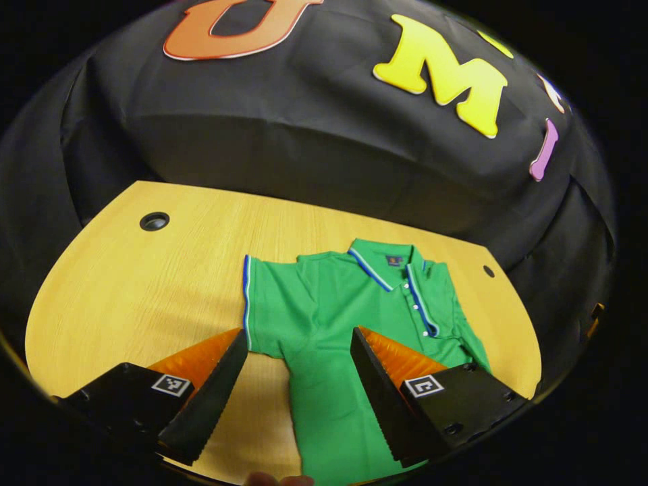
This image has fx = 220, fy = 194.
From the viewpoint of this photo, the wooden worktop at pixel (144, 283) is 0.184 m away.
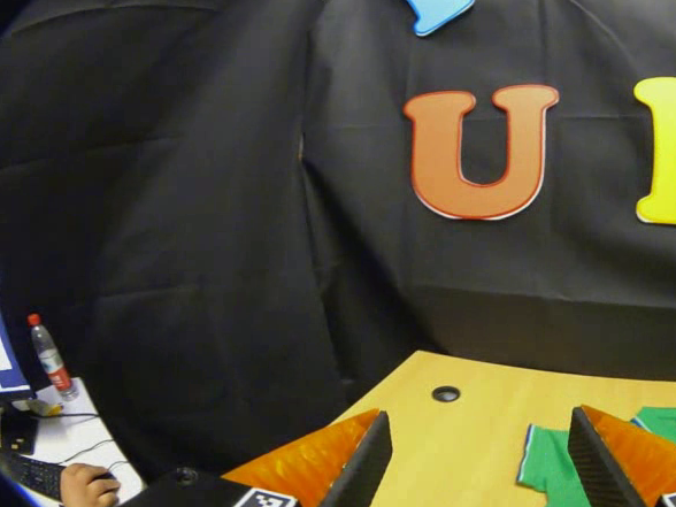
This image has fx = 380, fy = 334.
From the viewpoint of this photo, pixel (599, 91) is 0.446 m away.
